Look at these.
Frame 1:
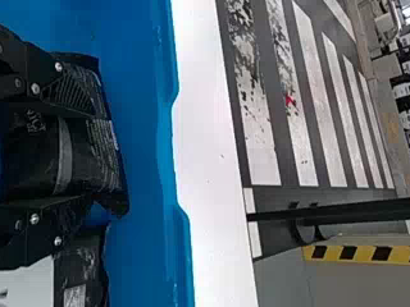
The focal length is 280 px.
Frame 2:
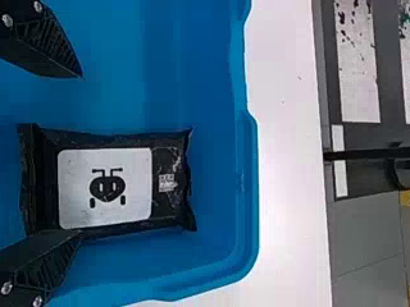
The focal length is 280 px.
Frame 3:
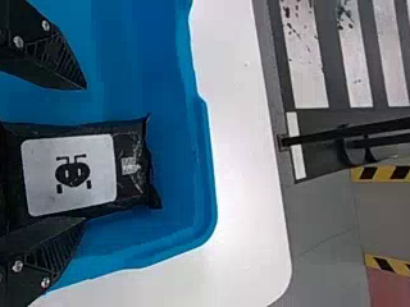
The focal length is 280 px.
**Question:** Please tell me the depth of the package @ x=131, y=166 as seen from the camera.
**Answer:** 23 centimetres

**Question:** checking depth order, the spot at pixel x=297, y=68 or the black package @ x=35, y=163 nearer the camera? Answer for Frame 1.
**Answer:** the black package @ x=35, y=163

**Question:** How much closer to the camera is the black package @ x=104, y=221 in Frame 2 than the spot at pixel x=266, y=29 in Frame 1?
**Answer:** 246 centimetres

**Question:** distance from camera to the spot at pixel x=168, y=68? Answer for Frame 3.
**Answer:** 24 centimetres

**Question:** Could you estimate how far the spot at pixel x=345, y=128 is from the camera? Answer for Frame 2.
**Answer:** 173 centimetres

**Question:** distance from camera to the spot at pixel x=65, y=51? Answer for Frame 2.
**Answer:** 15 centimetres

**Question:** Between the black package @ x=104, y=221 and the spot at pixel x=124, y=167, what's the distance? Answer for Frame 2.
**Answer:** 4 centimetres

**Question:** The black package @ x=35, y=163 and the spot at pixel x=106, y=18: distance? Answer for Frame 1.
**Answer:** 15 centimetres

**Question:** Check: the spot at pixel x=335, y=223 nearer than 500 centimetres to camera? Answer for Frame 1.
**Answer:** yes

